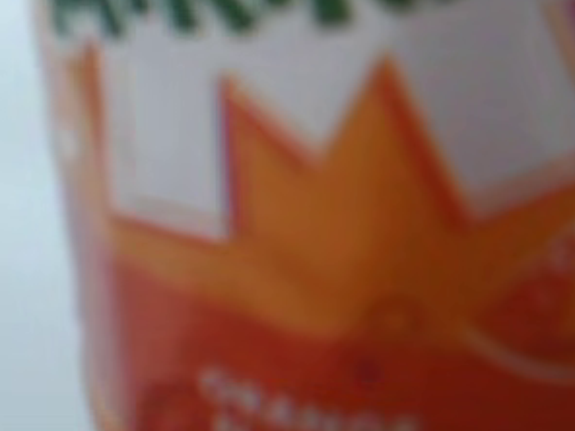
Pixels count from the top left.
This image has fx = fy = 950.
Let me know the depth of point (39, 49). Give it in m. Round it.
0.46 meters

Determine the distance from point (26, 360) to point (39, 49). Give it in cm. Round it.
23 centimeters

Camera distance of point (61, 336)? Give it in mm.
279 millimeters

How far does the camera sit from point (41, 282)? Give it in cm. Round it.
30 centimeters

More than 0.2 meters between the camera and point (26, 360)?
Yes

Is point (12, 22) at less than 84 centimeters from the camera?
Yes

